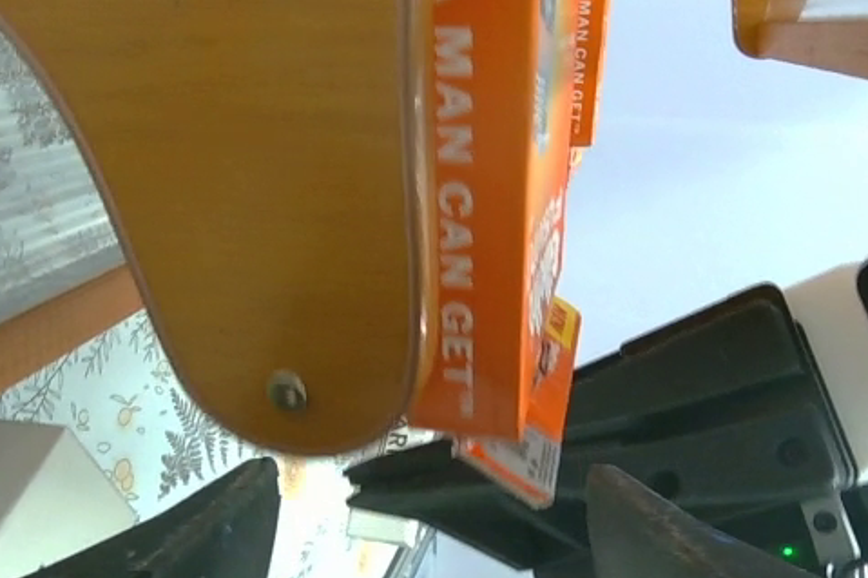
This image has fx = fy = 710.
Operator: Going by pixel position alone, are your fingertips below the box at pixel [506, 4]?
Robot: Yes
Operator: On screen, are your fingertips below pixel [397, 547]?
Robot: No
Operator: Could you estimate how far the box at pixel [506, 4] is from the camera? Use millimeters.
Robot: 78mm
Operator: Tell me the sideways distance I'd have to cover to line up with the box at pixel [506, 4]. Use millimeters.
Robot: Right by 9mm
